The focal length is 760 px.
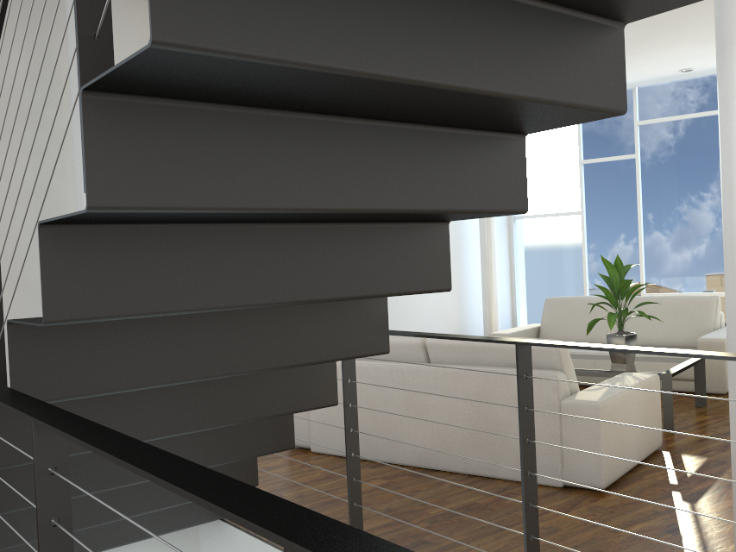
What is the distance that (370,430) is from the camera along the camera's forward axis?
3457mm

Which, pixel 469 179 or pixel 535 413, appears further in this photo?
pixel 535 413

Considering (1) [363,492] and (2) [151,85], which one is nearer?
(2) [151,85]

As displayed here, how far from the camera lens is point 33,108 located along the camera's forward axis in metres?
3.70

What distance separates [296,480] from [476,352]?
0.93 meters

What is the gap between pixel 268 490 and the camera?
3102 mm

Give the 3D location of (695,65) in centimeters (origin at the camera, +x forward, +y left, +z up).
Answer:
(632, -272, 175)

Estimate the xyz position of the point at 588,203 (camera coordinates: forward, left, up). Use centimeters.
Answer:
(740, -214, 71)

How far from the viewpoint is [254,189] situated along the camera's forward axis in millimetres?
1214

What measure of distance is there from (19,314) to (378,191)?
2.81m

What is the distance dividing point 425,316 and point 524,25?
533cm

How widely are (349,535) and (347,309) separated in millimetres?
1371

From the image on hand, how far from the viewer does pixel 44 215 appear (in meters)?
3.73

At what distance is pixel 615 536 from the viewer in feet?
7.92

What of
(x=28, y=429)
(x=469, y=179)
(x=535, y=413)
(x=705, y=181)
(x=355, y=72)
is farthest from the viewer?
(x=705, y=181)

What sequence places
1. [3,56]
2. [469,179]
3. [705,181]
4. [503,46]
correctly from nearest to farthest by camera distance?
[503,46] < [469,179] < [3,56] < [705,181]

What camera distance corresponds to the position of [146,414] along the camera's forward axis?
186 cm

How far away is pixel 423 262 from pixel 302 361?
15.0 inches

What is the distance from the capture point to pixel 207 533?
9.62 ft

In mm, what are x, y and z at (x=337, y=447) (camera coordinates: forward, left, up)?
(3575, 141, -800)

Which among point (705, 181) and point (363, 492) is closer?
point (363, 492)

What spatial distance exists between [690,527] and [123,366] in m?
1.88

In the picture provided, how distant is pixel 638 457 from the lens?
124 inches
